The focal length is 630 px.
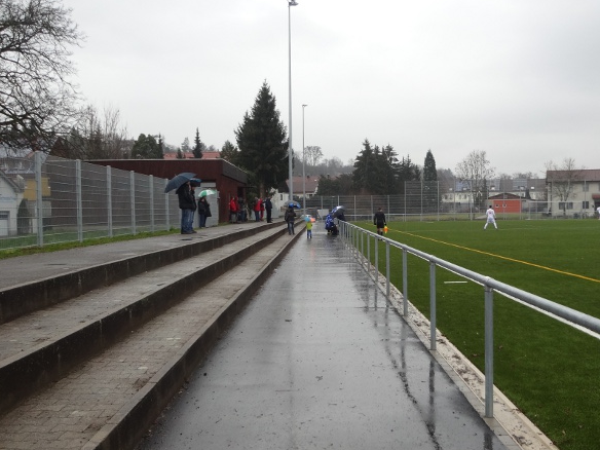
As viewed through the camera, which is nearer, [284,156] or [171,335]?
[171,335]

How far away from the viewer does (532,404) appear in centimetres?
490

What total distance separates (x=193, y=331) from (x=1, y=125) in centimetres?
2138

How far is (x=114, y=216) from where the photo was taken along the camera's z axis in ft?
56.7

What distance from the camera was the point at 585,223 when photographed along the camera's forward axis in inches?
2202

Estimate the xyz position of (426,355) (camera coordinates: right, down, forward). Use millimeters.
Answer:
(1322, 1365, 6440)

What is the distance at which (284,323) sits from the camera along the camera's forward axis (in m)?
8.41

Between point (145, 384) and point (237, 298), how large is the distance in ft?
15.1

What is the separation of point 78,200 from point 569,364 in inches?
458

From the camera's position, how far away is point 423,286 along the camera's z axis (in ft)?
42.2

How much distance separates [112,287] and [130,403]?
193 inches

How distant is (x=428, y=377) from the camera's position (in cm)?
561

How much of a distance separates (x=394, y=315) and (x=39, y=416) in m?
5.64

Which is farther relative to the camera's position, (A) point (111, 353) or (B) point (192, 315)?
(B) point (192, 315)

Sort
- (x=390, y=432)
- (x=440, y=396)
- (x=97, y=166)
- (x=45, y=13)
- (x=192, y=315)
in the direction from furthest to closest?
(x=45, y=13) → (x=97, y=166) → (x=192, y=315) → (x=440, y=396) → (x=390, y=432)

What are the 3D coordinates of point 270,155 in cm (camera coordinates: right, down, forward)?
(-316, -764, 7014)

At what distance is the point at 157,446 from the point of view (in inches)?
160

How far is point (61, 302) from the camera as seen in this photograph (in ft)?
24.3

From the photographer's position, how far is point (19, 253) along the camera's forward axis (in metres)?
11.6

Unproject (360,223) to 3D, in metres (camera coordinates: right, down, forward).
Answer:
(5.95, -0.15, 61.66)

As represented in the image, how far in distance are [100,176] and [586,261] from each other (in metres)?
13.7

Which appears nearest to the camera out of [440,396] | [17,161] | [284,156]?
[440,396]
